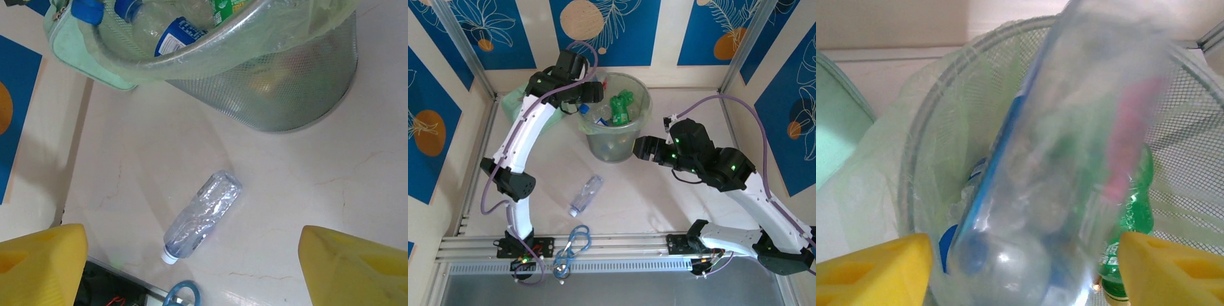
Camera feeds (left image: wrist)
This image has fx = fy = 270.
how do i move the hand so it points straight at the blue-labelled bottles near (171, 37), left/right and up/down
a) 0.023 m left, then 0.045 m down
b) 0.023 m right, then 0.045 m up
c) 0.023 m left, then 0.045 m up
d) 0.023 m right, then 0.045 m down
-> c) 0.023 m left, then 0.045 m up
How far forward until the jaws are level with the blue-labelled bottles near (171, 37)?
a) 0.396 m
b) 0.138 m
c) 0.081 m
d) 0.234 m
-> d) 0.234 m
